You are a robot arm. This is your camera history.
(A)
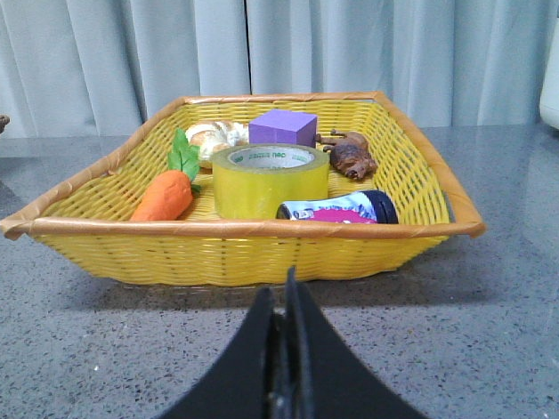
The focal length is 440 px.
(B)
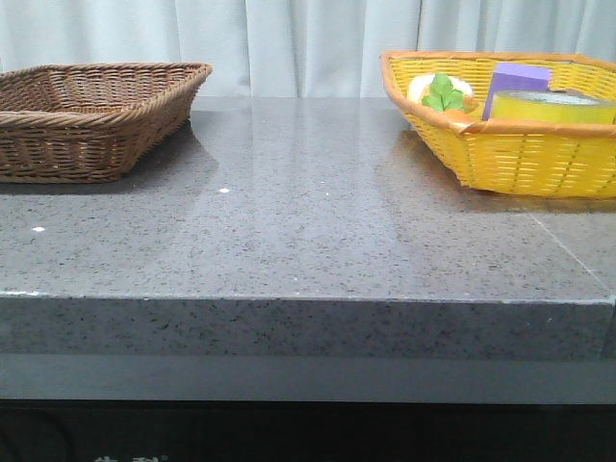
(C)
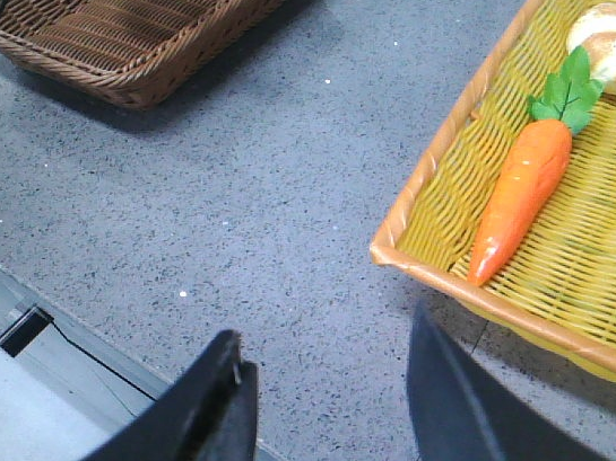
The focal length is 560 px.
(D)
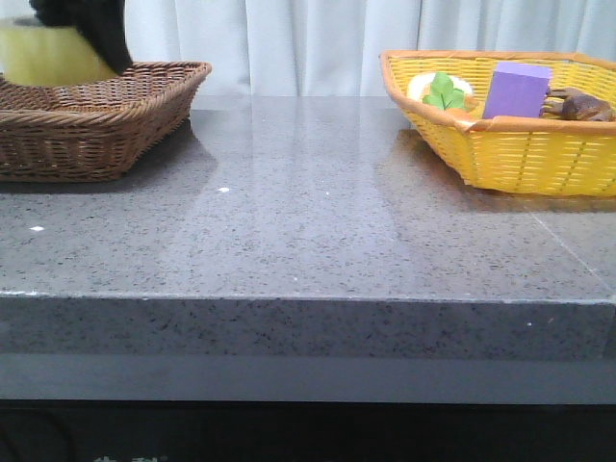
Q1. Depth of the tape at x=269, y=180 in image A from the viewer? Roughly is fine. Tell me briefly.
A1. Its depth is about 37 centimeters.

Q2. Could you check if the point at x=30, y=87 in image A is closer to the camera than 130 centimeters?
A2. Yes

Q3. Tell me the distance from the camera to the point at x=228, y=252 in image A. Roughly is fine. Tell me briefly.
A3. Somewhere near 27 centimeters.

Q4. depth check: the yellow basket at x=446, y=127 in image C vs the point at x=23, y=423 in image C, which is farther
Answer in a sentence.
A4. The more distant is the point at x=23, y=423 in image C.

